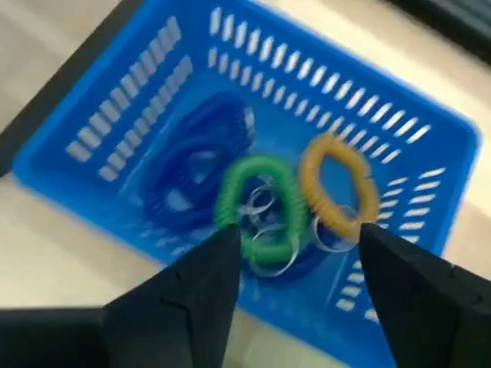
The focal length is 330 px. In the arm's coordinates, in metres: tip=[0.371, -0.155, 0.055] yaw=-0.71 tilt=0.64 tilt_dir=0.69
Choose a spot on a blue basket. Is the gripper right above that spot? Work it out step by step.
Blue basket: at (100, 133)
Spot straight below the gripper: (283, 248)
Offset right in the picture: about -0.080 m
Offset up in the picture: about 0.046 m
Picture right, in the arm's axes = (cos(yaw), sin(yaw)) = (cos(-0.71), sin(-0.71)) = (0.758, -0.652)
Picture up, in the arm's axes = (-sin(yaw), cos(yaw)) = (0.652, 0.758)
Move = offset right * picture right + offset up * picture up = -0.080 * (0.758, -0.652) + 0.046 * (0.652, 0.758) = (-0.031, 0.087) m
New position = tip + move = (0.371, -0.155) + (-0.031, 0.087) = (0.340, -0.068) m
Length of the move = sqrt((-0.031)^2 + 0.087^2) = 0.092 m
Lined up (within 0.02 m)? 0.092 >= 0.02, so no
